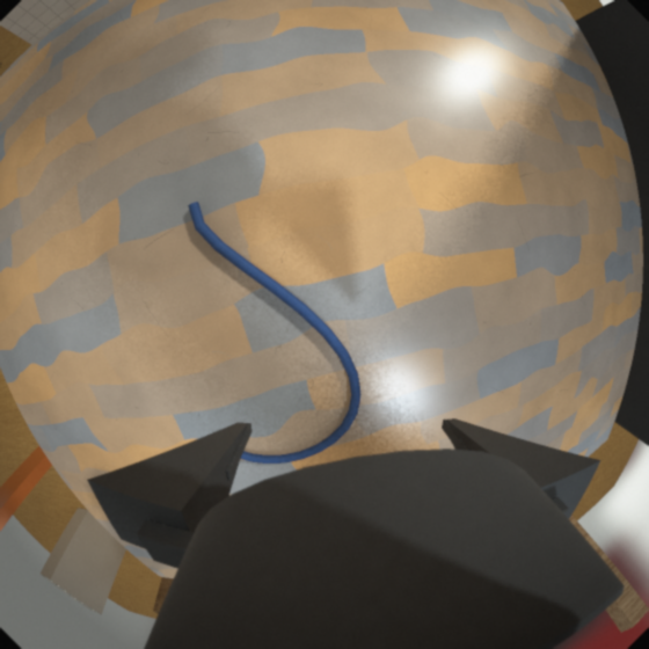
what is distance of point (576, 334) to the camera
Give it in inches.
Depth: 6.7 inches.
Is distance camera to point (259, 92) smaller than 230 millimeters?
yes
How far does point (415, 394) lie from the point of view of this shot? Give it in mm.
About 164 millimeters from the camera.
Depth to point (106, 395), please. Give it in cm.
Its depth is about 14.3 centimeters.
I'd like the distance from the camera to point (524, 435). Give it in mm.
It's roughly 193 millimeters from the lens.
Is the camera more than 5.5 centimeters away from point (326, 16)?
yes
